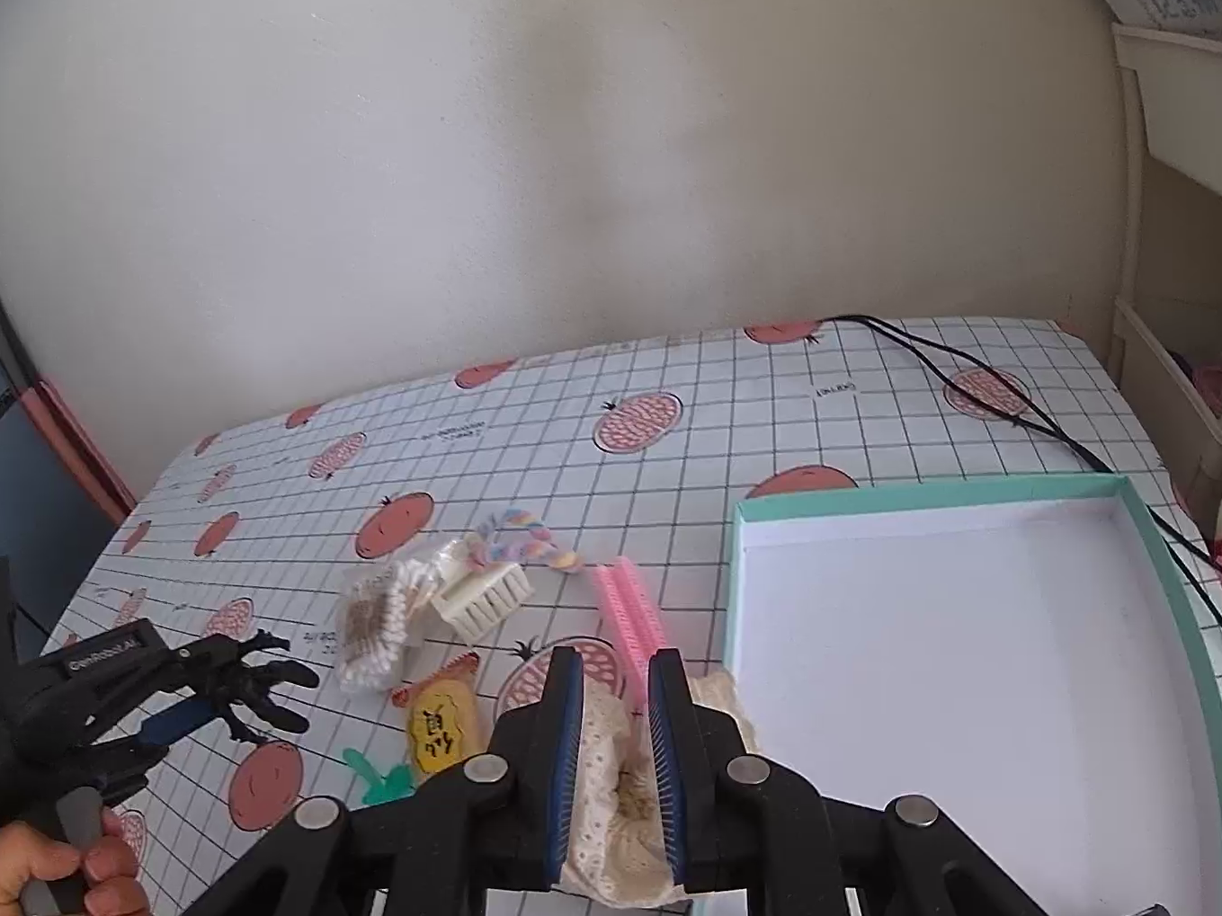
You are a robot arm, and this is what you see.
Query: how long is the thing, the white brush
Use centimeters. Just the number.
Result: 5.1
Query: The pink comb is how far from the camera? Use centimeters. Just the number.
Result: 26.1
